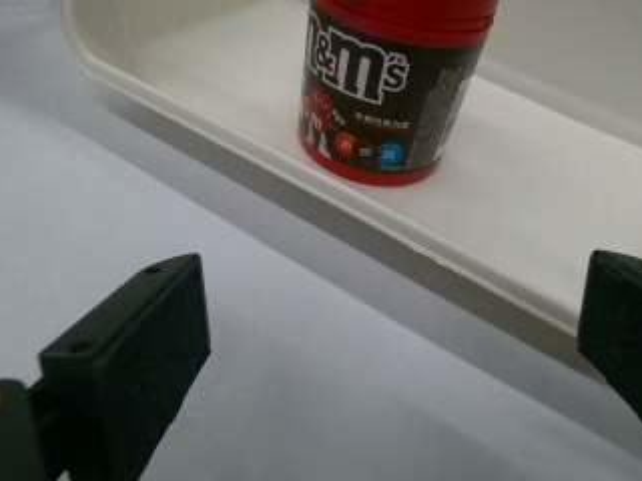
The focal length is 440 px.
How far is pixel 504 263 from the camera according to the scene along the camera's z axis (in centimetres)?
15.9

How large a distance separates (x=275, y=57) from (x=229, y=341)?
17.4cm

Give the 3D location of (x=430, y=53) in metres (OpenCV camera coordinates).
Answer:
(0.035, -0.060, 0.136)

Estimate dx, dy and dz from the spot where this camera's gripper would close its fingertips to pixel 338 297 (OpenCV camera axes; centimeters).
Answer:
(-1.2, 1.2, 3.0)

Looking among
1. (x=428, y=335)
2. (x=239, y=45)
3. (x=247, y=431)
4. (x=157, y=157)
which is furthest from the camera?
(x=239, y=45)

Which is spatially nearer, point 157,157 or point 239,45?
point 157,157

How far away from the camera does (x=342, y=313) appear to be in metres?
0.137

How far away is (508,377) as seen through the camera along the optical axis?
0.424 ft

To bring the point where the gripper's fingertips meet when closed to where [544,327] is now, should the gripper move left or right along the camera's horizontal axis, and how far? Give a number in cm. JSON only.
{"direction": "right", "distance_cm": 5.8}

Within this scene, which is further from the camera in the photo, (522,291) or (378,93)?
(378,93)

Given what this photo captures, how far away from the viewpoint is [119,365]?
6.3 cm

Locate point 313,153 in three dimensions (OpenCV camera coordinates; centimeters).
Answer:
(-0.2, -3.6, 18.1)

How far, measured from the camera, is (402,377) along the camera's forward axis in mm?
125

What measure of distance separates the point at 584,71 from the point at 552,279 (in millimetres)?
164

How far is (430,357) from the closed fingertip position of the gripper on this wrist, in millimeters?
38

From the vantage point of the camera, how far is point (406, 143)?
16.2 cm

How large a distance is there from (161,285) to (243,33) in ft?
0.717

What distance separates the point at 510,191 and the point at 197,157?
135 millimetres

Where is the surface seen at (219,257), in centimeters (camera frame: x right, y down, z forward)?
(-3.3, 0.6, 14.6)

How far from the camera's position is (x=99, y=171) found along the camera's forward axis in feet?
0.544

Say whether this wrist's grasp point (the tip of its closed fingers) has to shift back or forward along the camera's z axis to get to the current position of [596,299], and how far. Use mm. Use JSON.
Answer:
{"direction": "back", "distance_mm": 29}

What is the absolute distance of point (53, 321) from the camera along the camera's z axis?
12.4 cm

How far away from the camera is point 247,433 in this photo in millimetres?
110

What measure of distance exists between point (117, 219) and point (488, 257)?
5.20 inches

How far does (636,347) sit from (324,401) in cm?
7.5

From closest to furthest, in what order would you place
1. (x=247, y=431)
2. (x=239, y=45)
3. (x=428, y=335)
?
(x=247, y=431), (x=428, y=335), (x=239, y=45)
